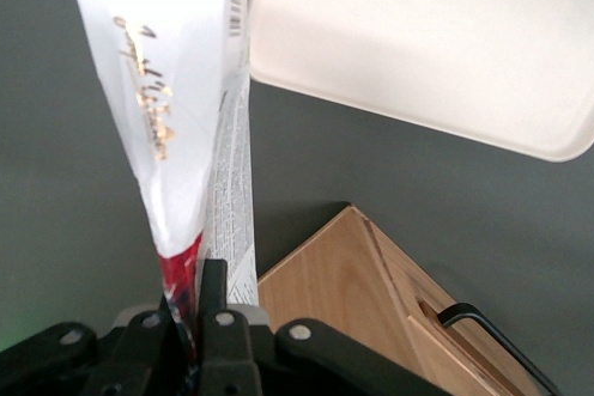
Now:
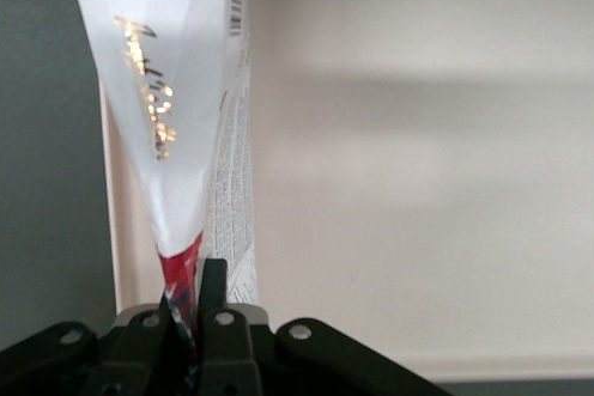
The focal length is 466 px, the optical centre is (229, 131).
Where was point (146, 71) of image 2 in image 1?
moved
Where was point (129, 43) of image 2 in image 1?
moved
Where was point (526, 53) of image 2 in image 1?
out of view
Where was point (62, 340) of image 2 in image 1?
on the gripper
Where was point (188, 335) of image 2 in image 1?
on the gripper
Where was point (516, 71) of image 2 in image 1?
out of view
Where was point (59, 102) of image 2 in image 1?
out of view
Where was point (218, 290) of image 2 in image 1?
on the gripper
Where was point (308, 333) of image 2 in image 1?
on the gripper
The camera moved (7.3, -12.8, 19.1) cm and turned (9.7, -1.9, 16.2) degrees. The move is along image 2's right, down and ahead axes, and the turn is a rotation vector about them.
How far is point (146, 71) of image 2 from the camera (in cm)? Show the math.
Match in image 1: it moved, so can't triangulate
Estimated depth ≈ 9.2 cm
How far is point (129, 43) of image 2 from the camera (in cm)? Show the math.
Match in image 1: it moved, so can't triangulate
Estimated depth ≈ 9.1 cm
